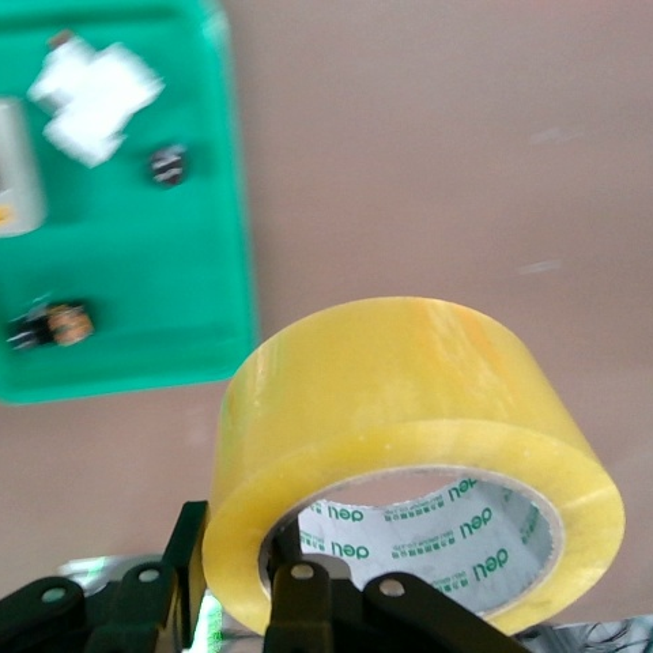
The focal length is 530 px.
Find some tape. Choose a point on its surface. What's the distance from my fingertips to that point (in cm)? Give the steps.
Where the fingertips would meet: at (240, 531), depth ~ 16.4 cm
Tape: at (407, 388), depth ~ 10.9 cm
Forward = object depth - fingertip depth = 10.9 - 16.4 = -5.5 cm
Right of the fingertips ~ 3.8 cm
Down from the fingertips ~ -5.1 cm
Straight-line distance = sqrt(forward**2 + right**2 + down**2) = sqrt((-5.5)**2 + 3.8**2 + (-5.1)**2) = 8.4 cm
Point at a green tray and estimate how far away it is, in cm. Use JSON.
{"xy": [155, 257], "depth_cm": 48.2}
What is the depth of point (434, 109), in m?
0.446
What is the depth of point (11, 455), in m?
0.569
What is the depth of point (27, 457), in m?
0.572
